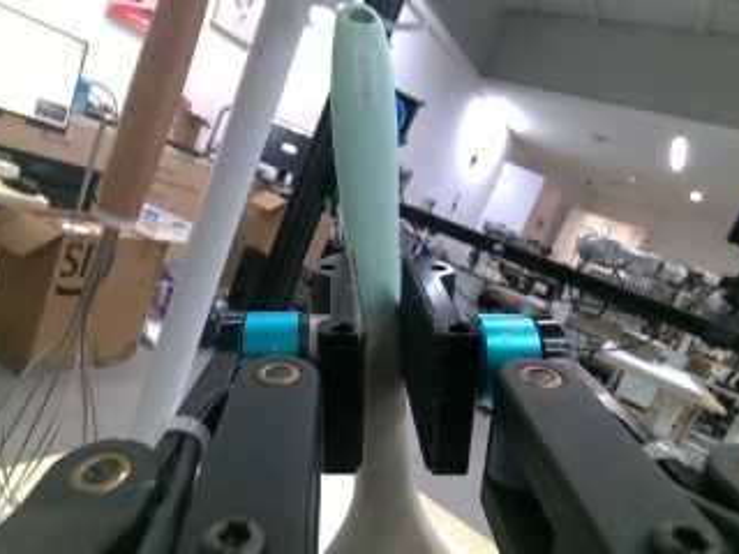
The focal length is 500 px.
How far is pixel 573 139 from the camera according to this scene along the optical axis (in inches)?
220.69

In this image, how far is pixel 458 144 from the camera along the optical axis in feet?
18.869

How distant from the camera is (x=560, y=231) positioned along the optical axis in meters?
5.508

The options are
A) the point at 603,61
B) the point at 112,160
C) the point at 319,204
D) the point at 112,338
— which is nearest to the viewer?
the point at 112,160

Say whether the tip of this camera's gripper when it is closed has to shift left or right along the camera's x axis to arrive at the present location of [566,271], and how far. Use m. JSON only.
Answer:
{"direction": "right", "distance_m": 0.412}

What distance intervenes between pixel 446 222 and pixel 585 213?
4894mm

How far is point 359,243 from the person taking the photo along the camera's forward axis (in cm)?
9.8

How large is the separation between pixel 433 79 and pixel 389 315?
5491 millimetres

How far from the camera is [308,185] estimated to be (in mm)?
1403

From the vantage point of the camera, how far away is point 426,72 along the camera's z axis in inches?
198.61

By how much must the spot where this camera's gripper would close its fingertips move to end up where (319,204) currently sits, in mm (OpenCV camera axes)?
(-145, -216, 1320)

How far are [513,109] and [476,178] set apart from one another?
914mm

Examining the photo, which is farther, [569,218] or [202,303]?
[569,218]

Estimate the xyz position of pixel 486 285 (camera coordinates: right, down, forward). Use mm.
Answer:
(1067, 74, 4733)

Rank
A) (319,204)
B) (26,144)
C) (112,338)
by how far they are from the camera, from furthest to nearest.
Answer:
(26,144) > (112,338) > (319,204)

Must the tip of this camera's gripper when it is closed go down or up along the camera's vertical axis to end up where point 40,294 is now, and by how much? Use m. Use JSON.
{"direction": "down", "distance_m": 0.048}

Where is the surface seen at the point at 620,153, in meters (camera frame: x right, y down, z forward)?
(2.606, -1.293, 5.429)

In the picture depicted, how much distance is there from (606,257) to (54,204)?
9.505ft

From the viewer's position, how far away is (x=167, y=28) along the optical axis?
0.576ft

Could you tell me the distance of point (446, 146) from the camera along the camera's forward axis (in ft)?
18.587

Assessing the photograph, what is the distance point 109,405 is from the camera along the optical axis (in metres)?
1.654

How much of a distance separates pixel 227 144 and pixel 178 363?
102 millimetres

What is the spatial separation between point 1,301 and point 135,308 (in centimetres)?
45.5

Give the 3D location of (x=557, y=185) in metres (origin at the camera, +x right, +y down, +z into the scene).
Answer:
(2.068, -1.010, 5.706)

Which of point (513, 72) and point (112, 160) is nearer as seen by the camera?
point (112, 160)

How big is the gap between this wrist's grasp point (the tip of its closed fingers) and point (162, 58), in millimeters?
133
